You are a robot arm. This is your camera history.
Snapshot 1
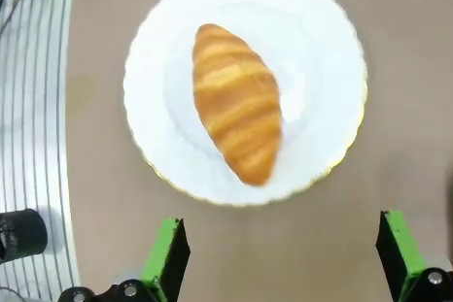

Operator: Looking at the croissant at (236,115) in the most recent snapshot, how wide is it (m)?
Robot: 0.068
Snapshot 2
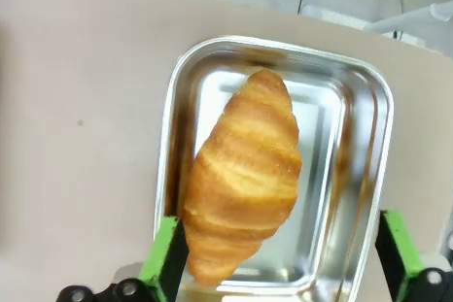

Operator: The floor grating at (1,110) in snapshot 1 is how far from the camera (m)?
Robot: 0.531
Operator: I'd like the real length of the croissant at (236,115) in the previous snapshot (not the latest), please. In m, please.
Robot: 0.125
